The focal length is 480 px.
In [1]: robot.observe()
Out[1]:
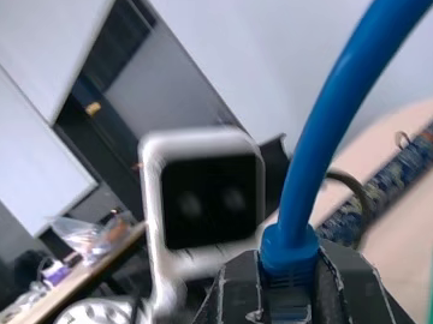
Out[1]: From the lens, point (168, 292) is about eight inches away.
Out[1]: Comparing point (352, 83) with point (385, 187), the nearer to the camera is point (352, 83).
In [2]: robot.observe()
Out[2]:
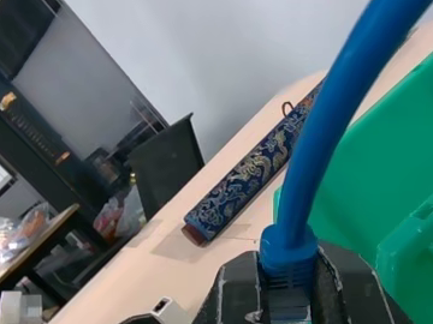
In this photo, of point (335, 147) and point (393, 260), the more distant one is point (393, 260).
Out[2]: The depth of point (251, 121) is thirty-two inches.
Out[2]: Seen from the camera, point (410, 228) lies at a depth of six inches.
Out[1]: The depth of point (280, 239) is three inches.
